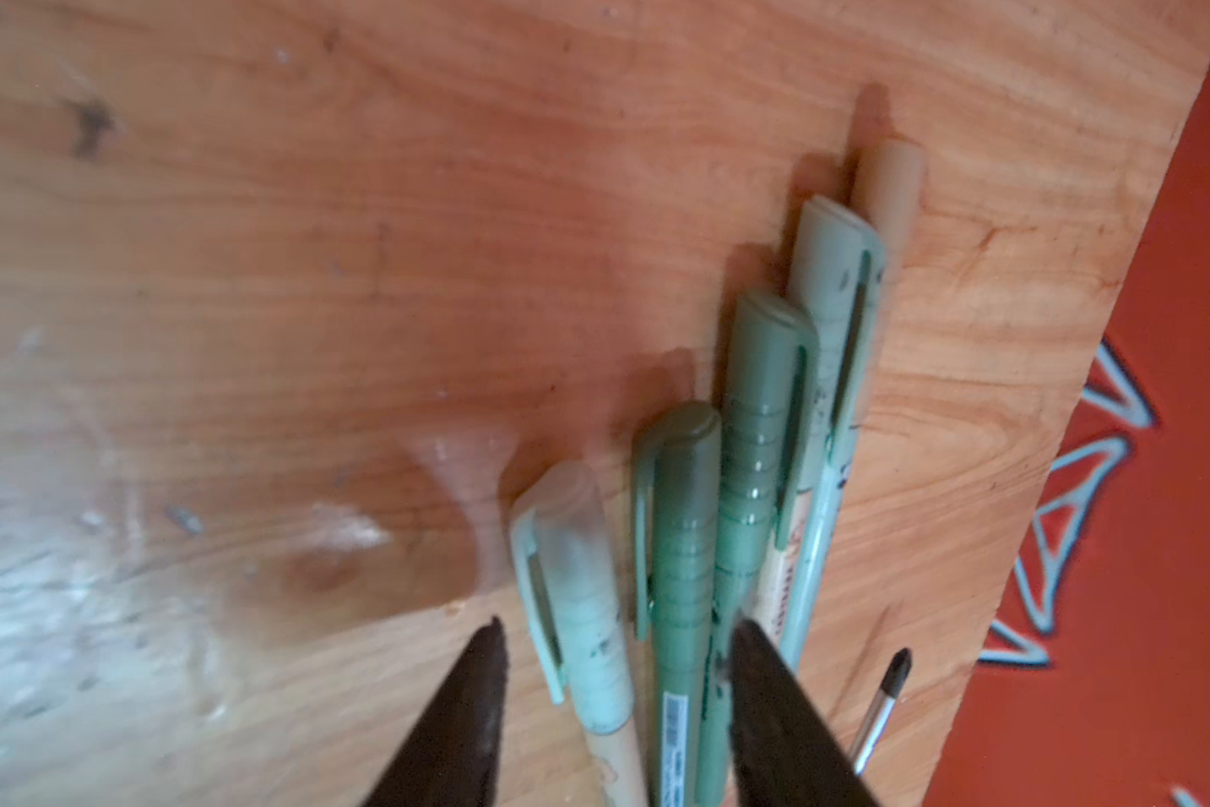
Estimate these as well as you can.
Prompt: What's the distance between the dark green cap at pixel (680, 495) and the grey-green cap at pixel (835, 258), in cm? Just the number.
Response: 5.2

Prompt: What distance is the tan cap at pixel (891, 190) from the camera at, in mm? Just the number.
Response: 111

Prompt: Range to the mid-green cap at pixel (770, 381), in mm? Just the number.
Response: 109

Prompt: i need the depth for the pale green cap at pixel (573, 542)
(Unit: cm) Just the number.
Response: 9.7

